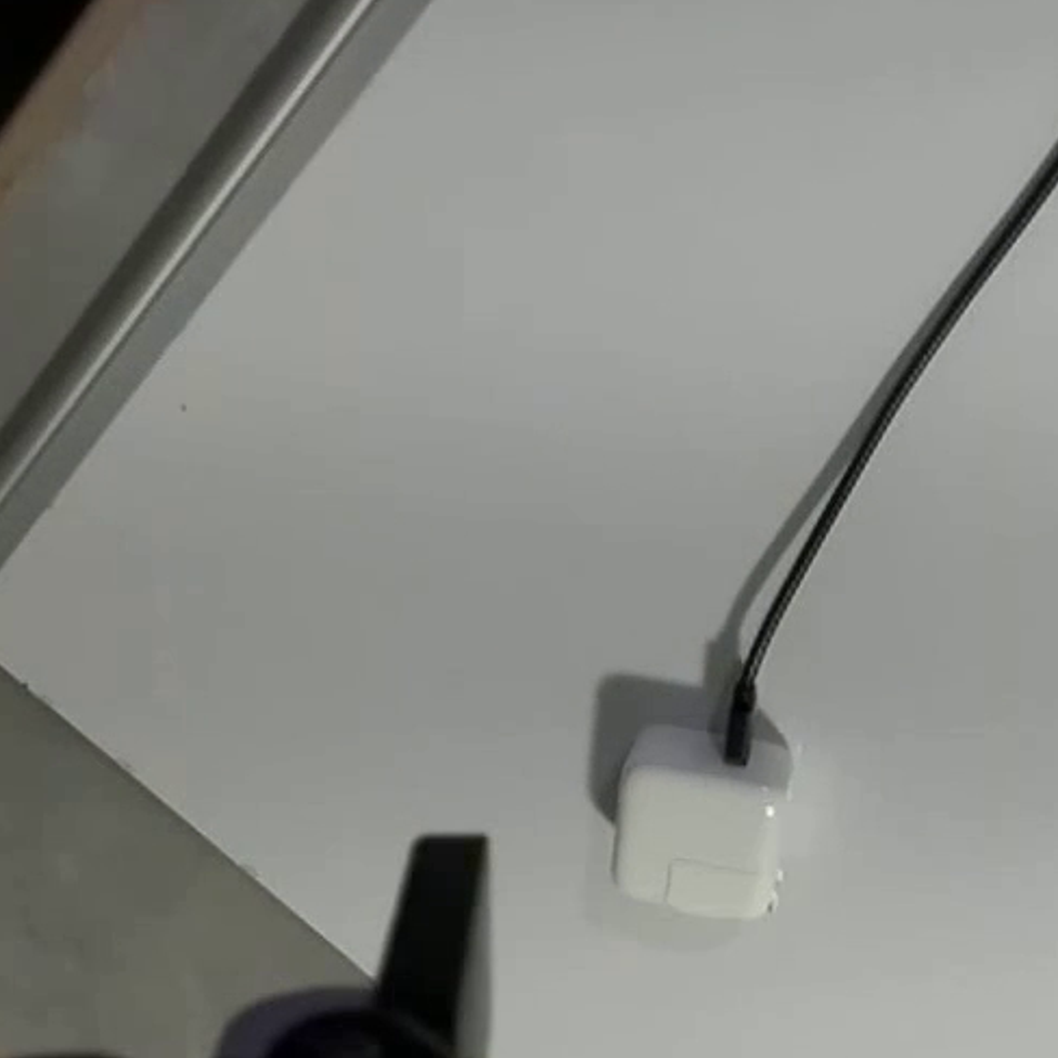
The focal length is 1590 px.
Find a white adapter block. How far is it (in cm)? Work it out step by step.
Pixel: (699, 805)
Edges: (690, 913), (709, 734)
Apparent span = √((709 - 690)² + (913 - 734)²) = 180 px
Physical span ≈ 5.0 cm
Depth = focal length × physical span / apparent span = 1590 × 5.0 / 180 = 44.2 cm
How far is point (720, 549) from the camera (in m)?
0.422
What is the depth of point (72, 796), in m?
0.507
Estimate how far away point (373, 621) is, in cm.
45.3
